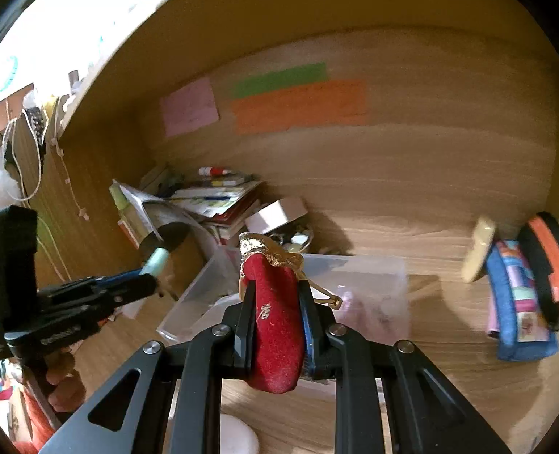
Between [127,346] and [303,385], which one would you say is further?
[127,346]

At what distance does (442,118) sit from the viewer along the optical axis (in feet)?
0.656

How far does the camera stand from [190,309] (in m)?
0.256

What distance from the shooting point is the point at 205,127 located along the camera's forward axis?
359 mm

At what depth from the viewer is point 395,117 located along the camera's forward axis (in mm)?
231

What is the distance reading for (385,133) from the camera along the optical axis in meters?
0.250

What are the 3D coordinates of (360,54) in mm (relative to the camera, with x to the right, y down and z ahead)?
(100, -213, 201)

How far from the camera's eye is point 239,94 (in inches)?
11.76

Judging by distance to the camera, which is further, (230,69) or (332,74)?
(230,69)

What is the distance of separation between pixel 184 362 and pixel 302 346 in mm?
45

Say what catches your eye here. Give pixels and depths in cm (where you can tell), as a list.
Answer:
- red velvet pouch (276, 318): 8.5 cm
- orange-black case (549, 267)
- blue pencil case (515, 300)
- bin (370, 281): 26.2 cm

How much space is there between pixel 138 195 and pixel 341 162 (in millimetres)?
281

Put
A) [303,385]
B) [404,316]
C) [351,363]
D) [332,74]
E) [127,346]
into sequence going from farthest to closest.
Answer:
[127,346] > [332,74] > [404,316] > [303,385] > [351,363]

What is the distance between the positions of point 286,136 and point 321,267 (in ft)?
0.635

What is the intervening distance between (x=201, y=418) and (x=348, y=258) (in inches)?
9.43

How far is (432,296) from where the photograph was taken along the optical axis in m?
0.252

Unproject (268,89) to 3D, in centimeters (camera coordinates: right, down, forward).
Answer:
(-1.6, -19.9, 27.9)

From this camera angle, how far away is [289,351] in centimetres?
7.3
